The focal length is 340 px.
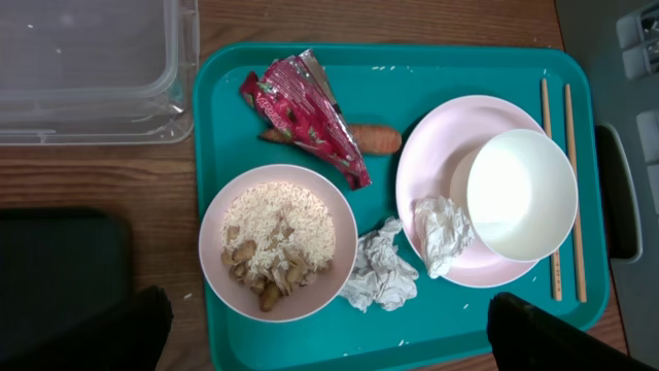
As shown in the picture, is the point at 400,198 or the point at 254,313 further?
the point at 400,198

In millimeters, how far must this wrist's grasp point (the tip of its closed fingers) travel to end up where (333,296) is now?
173

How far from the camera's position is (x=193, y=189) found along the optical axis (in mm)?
287

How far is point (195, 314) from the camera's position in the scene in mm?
283

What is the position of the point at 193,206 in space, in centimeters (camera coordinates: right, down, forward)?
(-11.8, 1.7, 28.6)

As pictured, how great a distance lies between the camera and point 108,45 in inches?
10.82

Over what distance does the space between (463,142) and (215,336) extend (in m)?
0.29

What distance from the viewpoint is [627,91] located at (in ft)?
1.09

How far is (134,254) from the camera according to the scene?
0.28 metres

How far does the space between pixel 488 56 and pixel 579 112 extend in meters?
0.13

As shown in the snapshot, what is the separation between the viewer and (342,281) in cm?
26.3

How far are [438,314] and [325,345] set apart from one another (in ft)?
0.38

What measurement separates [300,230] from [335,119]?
0.316ft

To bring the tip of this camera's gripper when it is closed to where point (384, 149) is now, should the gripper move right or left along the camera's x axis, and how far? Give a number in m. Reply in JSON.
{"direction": "right", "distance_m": 0.049}

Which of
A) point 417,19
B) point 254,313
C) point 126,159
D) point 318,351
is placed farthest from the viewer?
point 417,19

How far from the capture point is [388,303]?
0.950 ft

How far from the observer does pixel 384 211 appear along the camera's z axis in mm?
321

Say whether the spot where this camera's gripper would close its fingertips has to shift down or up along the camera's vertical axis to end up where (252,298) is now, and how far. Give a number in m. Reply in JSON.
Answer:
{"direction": "down", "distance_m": 0.056}

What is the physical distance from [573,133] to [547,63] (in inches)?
3.24

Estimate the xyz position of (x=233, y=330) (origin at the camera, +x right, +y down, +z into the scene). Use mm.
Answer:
(-84, 124, 288)

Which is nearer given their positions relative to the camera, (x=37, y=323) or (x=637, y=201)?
(x=37, y=323)

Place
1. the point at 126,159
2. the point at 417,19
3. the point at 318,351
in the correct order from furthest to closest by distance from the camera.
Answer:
the point at 417,19, the point at 318,351, the point at 126,159

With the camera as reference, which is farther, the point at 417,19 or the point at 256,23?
the point at 417,19

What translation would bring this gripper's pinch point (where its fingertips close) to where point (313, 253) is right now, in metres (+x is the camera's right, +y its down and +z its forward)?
(-0.014, 0.022, 0.188)

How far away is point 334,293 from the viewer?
261 millimetres

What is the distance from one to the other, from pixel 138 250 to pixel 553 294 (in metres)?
0.41

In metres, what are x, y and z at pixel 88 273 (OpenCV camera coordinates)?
(-0.193, 0.069, 0.264)
